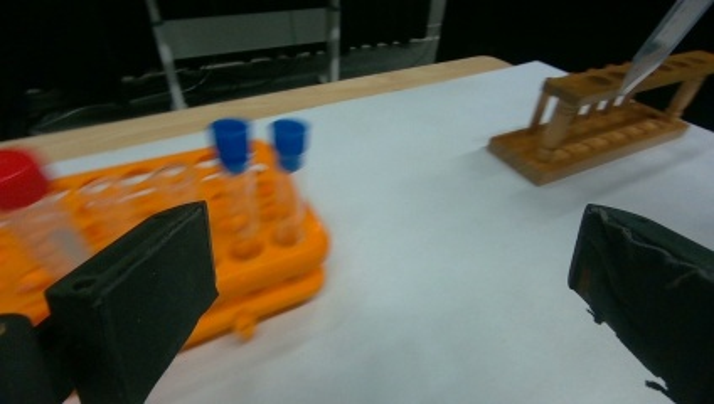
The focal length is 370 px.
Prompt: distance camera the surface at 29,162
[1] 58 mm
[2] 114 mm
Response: 2

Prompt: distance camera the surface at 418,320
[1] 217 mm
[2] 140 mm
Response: 1

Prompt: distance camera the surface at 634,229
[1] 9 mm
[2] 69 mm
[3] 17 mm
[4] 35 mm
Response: 2

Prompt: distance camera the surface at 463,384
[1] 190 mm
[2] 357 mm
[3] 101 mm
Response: 1

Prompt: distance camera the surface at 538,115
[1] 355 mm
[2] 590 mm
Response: 1

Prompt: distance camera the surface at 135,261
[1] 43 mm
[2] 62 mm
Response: 2

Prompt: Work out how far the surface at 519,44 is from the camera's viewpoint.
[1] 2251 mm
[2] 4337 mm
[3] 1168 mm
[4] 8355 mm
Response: 3

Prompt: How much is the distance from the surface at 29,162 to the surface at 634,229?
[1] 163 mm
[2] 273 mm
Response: 1

